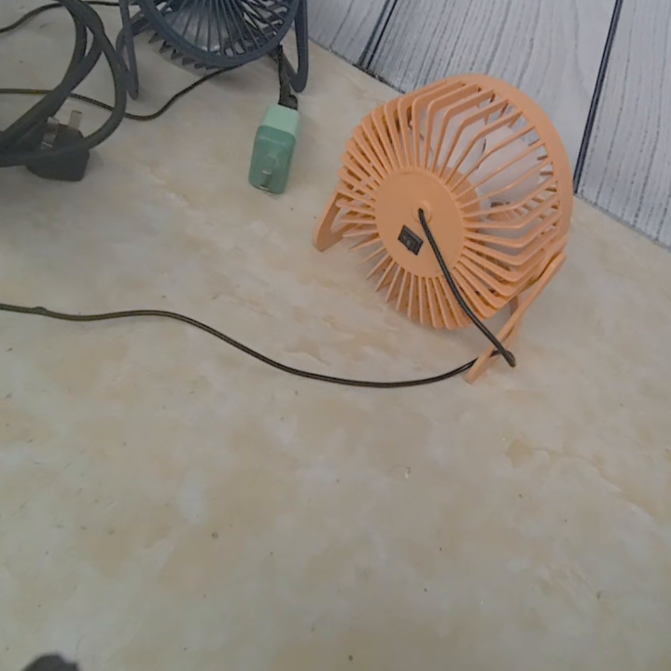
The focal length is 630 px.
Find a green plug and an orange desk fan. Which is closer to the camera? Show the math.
Green plug: at (273, 146), depth: about 41.7 cm
Orange desk fan: at (454, 169), depth: about 33.4 cm
Depths: 33.4 < 41.7
Answer: orange desk fan
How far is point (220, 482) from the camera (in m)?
0.305
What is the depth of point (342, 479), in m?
0.324
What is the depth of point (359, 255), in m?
0.426
